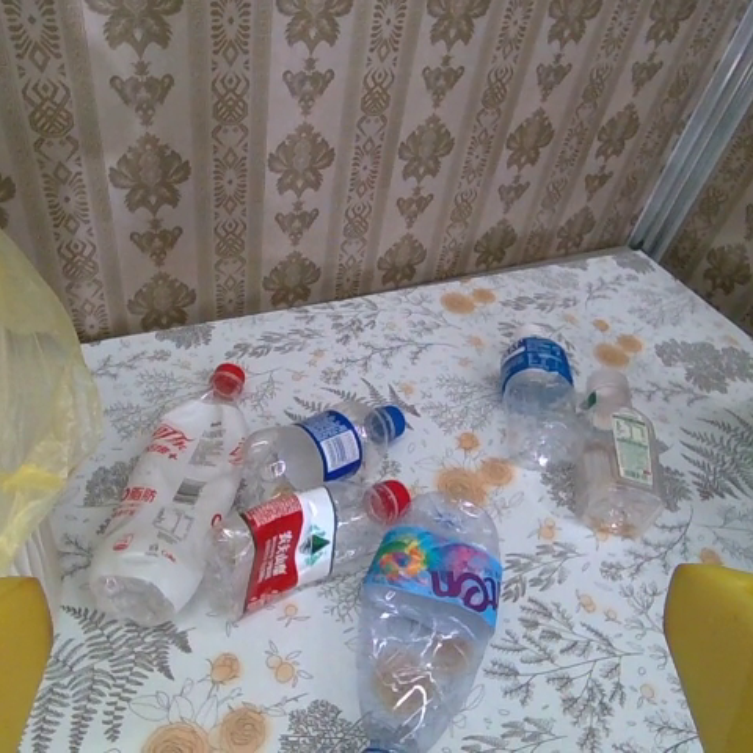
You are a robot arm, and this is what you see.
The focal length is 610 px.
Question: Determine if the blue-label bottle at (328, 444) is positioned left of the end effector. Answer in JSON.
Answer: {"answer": true}

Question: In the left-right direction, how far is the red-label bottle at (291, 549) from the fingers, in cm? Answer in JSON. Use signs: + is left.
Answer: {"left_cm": 3.6}

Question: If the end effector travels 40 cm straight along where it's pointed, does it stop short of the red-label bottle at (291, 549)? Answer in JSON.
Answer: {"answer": false}

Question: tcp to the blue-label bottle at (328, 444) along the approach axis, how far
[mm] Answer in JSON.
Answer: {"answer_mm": 326}

